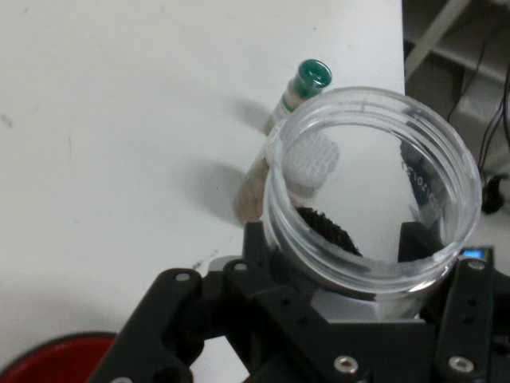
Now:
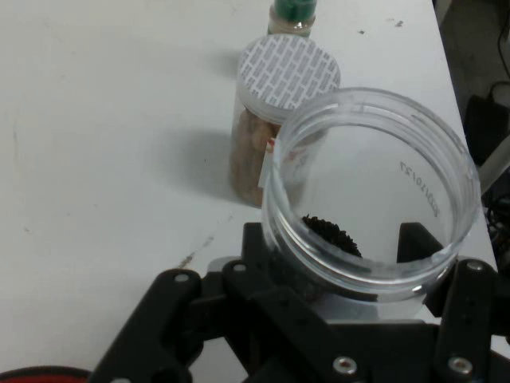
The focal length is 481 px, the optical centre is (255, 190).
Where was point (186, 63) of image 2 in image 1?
[212, 105]
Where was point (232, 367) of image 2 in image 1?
[220, 351]
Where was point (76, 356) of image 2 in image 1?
[107, 324]
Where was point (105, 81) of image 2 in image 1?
[147, 108]
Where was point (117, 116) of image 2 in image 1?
[154, 139]
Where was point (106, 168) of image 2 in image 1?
[141, 181]
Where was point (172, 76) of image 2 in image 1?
[200, 114]
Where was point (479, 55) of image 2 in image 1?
hidden
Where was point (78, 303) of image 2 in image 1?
[112, 284]
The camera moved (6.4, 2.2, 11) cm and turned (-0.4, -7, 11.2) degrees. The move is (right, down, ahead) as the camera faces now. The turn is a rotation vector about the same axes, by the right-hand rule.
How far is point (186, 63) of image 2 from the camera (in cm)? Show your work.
In image 1: (212, 105)
Lens distortion: small
With the camera's turn undone = (212, 105) rotated by (0.4, 7, -11.2) degrees = (255, 106)
Parallax in x = 255 - 186 = 69 px
Pixels from centre = 255 - 255 = 0 px
Depth = (focal length · move right - pixels from centre · move ahead) / parallax = (481 · 6.4 - 0 · 11) / 69 = (3078.4 - 0) / 69 = 3078.4 / 69 = 44.6 cm
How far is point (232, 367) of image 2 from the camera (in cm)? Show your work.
In image 1: (220, 351)
Lens distortion: small
With the camera's turn undone = (220, 351) rotated by (0.4, 7, -11.2) degrees = (310, 346)
Parallax in x = 310 - 232 = 78 px
Pixels from centre = 310 - 255 = 55 px
Depth = (focal length · move right - pixels from centre · move ahead) / parallax = (481 · 6.4 - 55 · 11) / 78 = (3078.4 - 605) / 78 = 2473.4 / 78 = 31.7 cm
